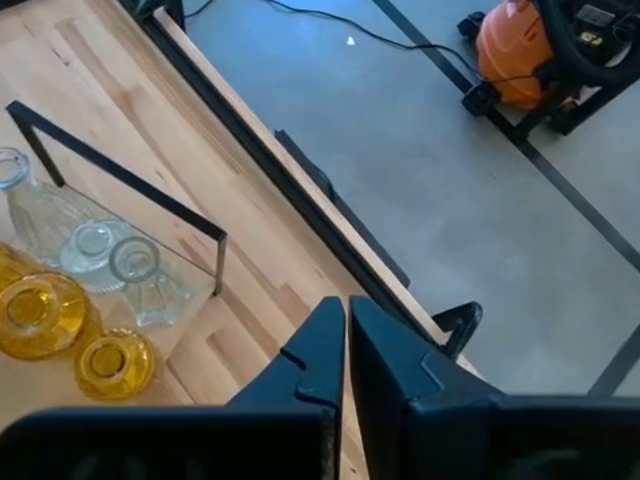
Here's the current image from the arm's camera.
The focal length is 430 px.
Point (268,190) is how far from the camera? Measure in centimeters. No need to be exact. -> Roughly 55 cm from the viewpoint.
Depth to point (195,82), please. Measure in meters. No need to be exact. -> It's about 0.57 m away.
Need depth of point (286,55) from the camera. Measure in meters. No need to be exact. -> Depth: 1.73 m.
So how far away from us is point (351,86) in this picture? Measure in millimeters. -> Its depth is about 1747 mm.
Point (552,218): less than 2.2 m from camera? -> yep
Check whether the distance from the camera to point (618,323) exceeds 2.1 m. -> nope
